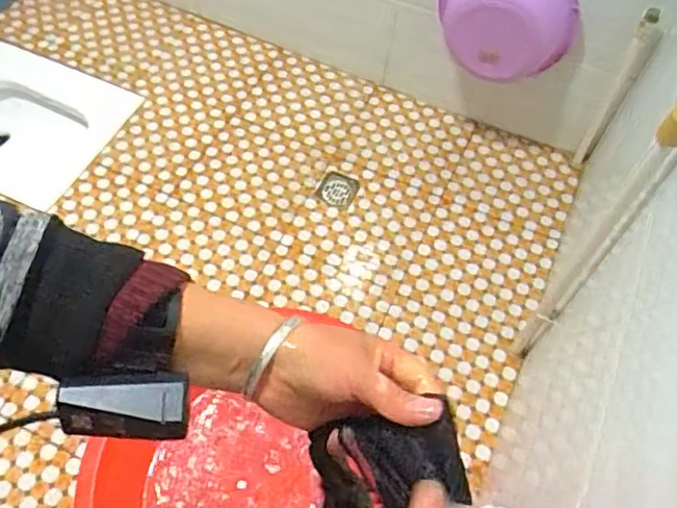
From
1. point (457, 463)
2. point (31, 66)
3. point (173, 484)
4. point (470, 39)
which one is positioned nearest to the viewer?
point (457, 463)

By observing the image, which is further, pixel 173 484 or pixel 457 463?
pixel 173 484

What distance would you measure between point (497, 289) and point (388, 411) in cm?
106.2

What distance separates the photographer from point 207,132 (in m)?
1.594

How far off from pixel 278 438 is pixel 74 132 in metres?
1.051

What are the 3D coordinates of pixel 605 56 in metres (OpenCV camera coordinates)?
(0.585, -0.432, 1.337)

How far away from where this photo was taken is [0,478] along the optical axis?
1.127 m

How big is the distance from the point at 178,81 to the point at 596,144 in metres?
1.107

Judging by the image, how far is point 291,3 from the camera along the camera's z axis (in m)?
1.621

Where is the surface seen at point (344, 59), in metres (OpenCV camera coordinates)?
(0.017, -0.534, 1.680)

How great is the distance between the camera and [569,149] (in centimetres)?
155.2

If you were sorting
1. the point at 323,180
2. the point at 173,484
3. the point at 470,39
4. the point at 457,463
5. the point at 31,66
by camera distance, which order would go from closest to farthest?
the point at 457,463 < the point at 173,484 < the point at 470,39 < the point at 323,180 < the point at 31,66

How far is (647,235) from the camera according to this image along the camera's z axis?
4.362ft

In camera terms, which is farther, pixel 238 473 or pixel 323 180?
pixel 323 180

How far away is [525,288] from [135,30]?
129.2cm

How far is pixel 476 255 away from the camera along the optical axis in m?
1.439

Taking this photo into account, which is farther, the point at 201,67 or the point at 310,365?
the point at 201,67

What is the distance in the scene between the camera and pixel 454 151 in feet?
5.227

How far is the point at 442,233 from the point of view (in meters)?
1.481

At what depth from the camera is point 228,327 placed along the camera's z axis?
37.5 centimetres

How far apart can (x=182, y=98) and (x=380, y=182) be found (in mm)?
585

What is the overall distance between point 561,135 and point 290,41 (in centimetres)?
78.1

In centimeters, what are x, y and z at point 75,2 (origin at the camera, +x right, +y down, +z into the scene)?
(-78.3, -74.8, 181.0)
